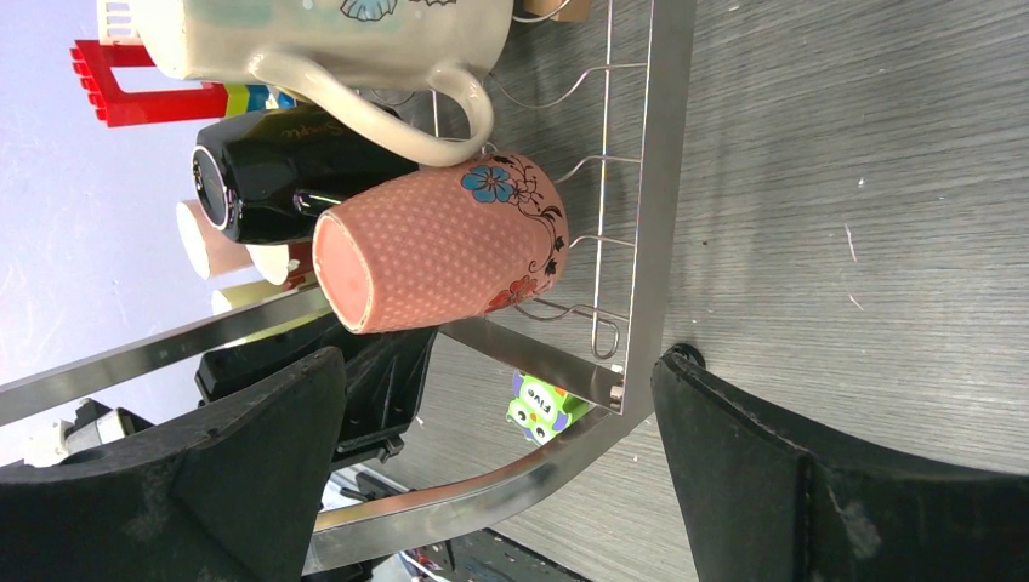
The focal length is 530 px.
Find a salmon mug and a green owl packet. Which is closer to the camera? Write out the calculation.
Salmon mug: at (441, 247), depth ≈ 22.4 cm
Green owl packet: at (545, 409), depth ≈ 36.7 cm
Depths: 22.4 < 36.7
Closer to the camera: salmon mug
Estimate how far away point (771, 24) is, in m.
0.216
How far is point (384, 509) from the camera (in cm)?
19.3
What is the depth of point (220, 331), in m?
0.353
